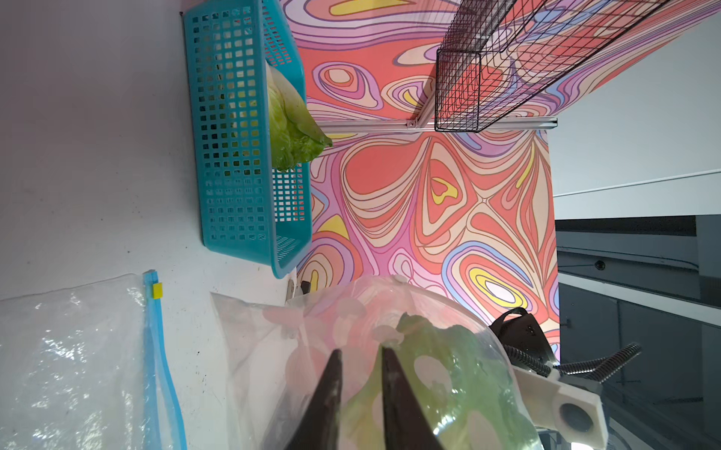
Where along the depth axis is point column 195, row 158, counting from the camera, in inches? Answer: 12.7 in
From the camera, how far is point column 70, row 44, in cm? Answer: 18.3 cm
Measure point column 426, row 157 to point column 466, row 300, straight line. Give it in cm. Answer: 49.0 cm
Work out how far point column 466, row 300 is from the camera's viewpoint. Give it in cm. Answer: 87.7 cm
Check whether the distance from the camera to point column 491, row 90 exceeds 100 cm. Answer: nope
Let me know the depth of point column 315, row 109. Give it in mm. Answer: 787 mm
